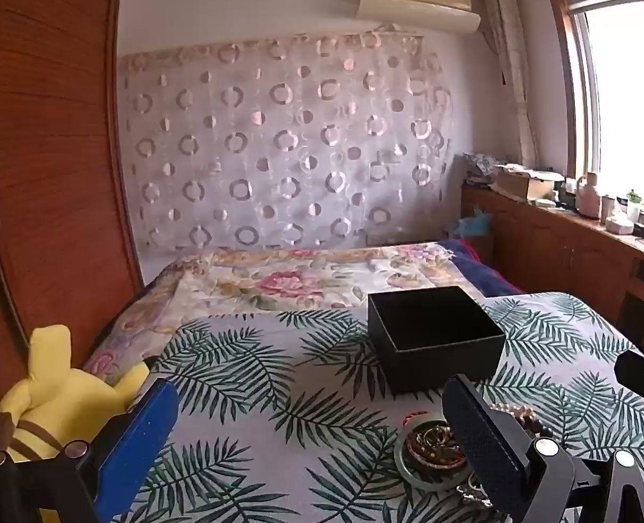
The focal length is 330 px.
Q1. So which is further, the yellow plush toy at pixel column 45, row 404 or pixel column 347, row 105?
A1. pixel column 347, row 105

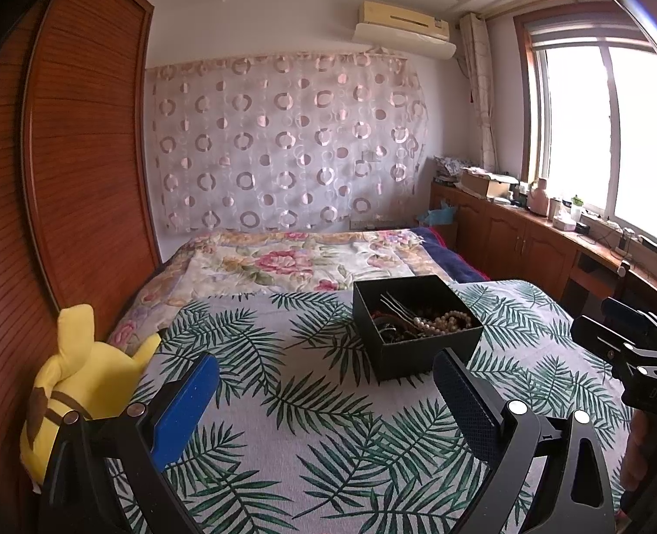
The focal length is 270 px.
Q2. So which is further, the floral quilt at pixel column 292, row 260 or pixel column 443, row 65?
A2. pixel column 443, row 65

